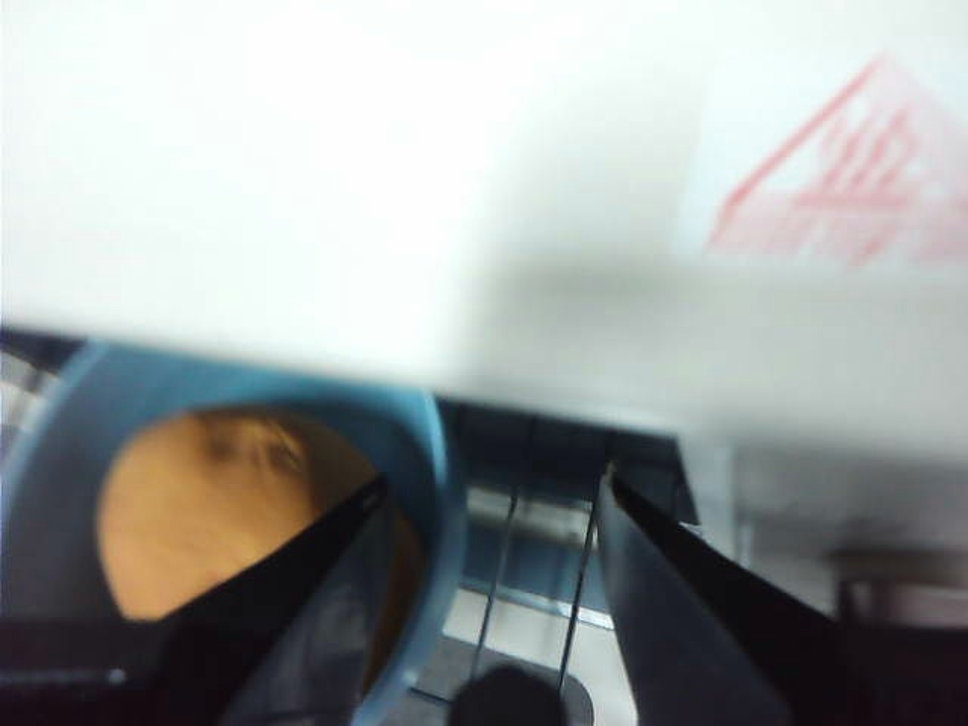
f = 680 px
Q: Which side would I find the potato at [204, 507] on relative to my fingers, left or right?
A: left
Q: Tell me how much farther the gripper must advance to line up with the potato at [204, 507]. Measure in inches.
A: 0.4
